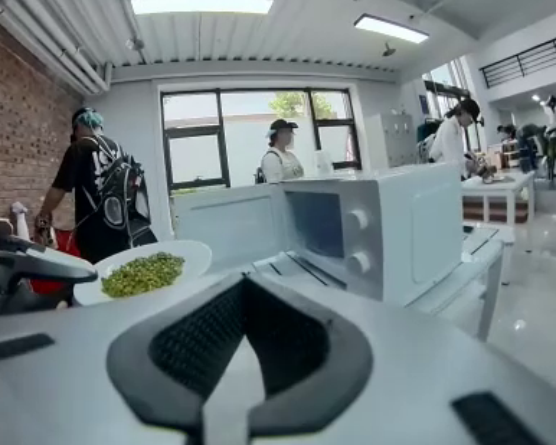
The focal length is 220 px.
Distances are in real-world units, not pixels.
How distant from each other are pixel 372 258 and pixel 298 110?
118.95 inches

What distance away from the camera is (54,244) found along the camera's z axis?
2.819ft

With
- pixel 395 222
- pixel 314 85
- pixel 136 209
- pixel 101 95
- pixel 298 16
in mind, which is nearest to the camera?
pixel 395 222

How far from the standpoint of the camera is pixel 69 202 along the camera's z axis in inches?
61.60

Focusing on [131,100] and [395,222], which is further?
[131,100]

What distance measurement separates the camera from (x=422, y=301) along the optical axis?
33.3cm

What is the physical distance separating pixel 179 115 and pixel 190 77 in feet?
1.75

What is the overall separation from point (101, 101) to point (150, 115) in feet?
2.29

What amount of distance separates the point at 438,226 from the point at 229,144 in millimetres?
2664

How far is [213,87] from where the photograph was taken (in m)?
2.36

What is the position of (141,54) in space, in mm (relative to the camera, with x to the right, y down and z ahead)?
(-1497, -1805, 1602)

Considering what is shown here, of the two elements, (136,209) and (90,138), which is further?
(136,209)

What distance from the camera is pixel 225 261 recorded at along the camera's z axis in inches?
21.43

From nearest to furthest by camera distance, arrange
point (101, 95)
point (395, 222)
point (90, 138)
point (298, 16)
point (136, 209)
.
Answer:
1. point (395, 222)
2. point (90, 138)
3. point (136, 209)
4. point (298, 16)
5. point (101, 95)

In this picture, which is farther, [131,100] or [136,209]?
[131,100]

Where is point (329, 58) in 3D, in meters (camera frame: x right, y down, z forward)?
(0.793, -2.196, 2.412)

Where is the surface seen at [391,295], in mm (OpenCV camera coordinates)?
(159, 108, 302)

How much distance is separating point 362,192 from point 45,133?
2.37 meters

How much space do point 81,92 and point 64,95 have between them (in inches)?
15.31

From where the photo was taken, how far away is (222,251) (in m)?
0.54

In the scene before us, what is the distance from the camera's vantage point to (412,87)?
322.6 cm

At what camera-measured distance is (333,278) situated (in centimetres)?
47.6

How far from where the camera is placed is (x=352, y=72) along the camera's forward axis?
2.70 metres
